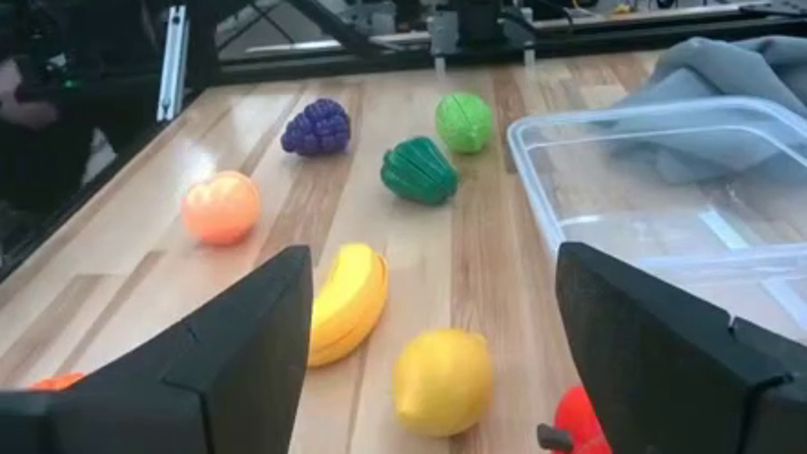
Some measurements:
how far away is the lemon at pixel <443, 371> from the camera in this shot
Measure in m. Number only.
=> 0.250
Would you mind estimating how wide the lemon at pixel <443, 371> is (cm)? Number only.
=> 4.3
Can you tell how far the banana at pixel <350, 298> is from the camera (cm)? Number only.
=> 31.3
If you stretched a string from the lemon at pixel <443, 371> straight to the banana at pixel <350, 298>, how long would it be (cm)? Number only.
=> 7.8
